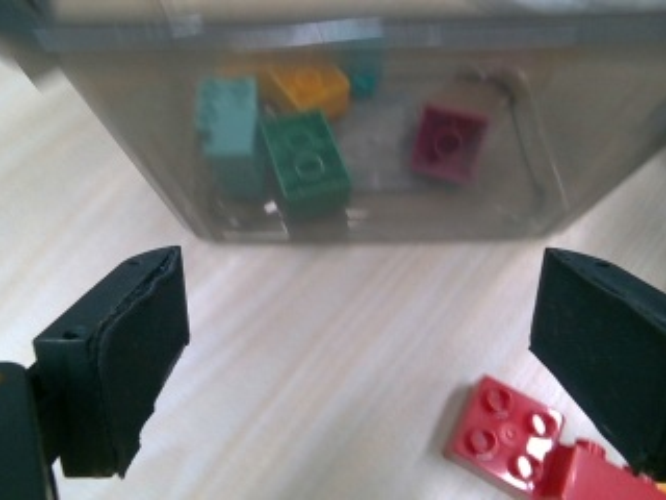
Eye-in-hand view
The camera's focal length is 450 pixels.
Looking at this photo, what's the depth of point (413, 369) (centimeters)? 19.3 cm
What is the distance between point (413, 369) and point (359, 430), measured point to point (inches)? 1.3 in
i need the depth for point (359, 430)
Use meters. 0.182 m
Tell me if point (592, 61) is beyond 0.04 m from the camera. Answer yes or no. yes
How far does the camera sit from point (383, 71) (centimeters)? 11.7 cm
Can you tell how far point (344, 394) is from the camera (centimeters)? 18.8 cm
